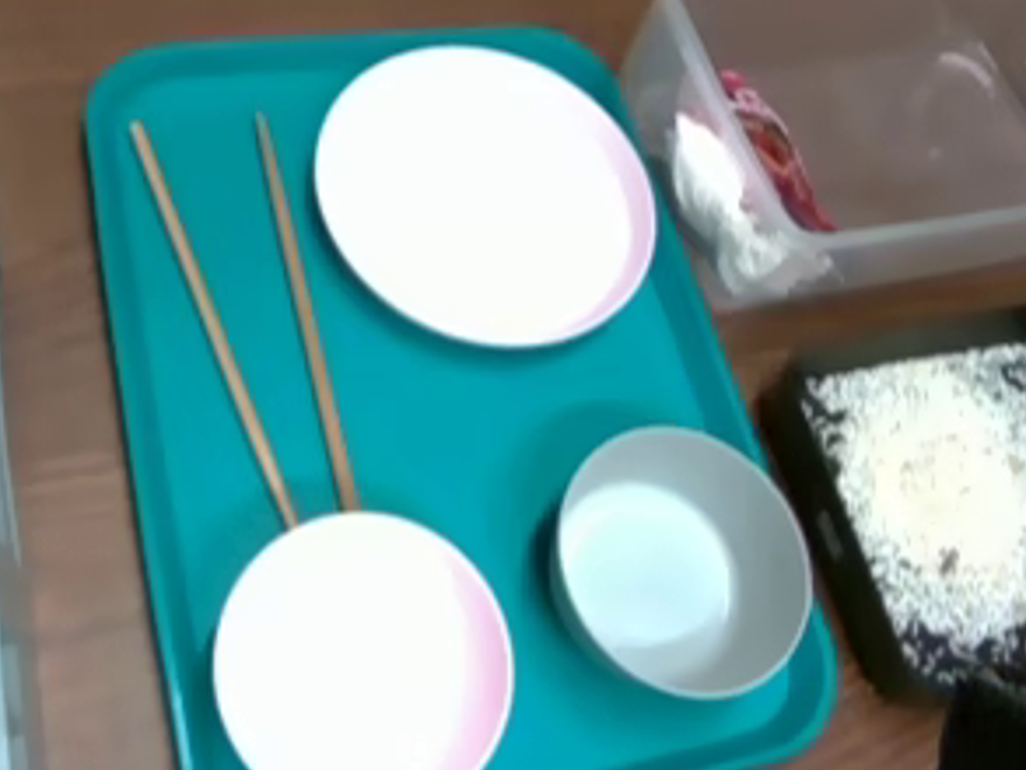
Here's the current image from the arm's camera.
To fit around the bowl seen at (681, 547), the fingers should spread 0.117 meters.
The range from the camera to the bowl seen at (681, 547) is 0.539 meters.
